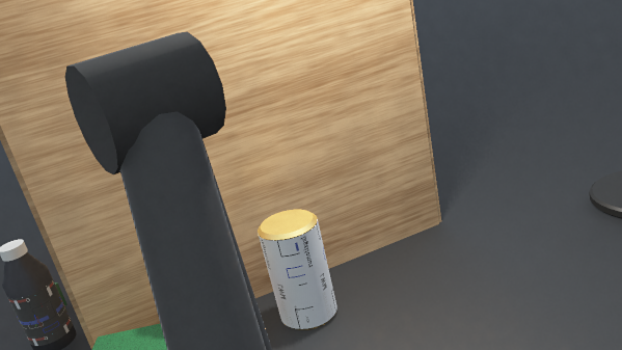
distance camera pixel 14,322
(A) 77 cm
(B) 160 cm
(C) 37 cm
(D) 334 cm
A
how far the bottle @ 35,300 from pixel 342,175
(A) 40 cm
(B) 81 cm
A
Tell me the distance between the camera and the can @ 298,269.
(A) 119 cm
(B) 240 cm
(C) 59 cm
C
Compute the depth of the bottle @ 35,300 in camera coordinates.
(A) 65 cm
(B) 126 cm
A
